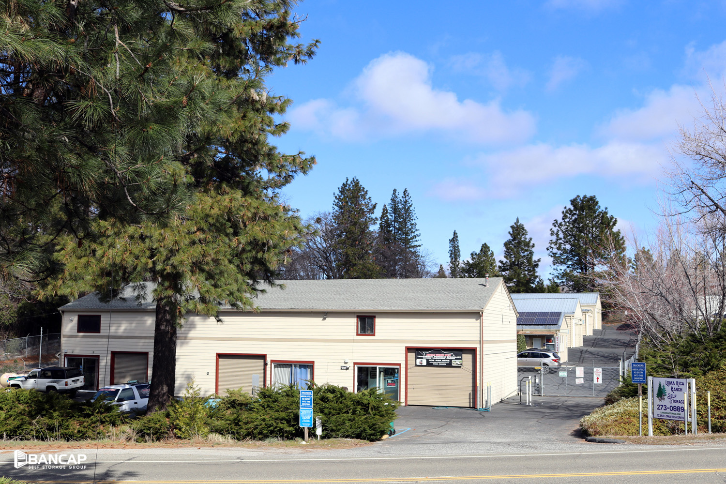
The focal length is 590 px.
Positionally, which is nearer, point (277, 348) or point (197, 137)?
point (197, 137)

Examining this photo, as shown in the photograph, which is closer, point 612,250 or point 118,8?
point 118,8

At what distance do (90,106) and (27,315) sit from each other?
5410 centimetres

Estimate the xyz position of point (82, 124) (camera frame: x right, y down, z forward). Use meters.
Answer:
(-3.14, -1.32, 6.64)

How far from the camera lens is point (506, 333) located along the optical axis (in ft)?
114

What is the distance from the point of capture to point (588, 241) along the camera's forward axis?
77500 millimetres

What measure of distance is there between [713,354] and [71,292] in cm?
2013

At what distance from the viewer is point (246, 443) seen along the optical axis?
16.3 metres

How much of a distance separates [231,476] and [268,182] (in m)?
10.5

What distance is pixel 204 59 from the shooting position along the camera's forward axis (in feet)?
46.3

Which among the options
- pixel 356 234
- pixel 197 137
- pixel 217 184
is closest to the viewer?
pixel 197 137

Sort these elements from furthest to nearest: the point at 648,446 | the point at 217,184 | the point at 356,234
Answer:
1. the point at 356,234
2. the point at 217,184
3. the point at 648,446

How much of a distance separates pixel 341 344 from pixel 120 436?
1568cm

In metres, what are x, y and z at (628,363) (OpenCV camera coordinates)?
(17.77, 8.15, 39.81)

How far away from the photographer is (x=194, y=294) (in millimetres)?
30828

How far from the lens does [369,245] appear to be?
64.7 metres

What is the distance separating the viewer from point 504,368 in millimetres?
33594

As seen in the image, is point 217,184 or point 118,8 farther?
point 217,184

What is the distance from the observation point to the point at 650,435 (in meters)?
17.4

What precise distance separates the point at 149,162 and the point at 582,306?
7508 centimetres

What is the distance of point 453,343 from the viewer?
97.9 ft

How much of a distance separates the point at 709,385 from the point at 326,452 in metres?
12.5

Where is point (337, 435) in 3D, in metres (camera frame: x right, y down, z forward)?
(-0.75, 5.63, 17.27)
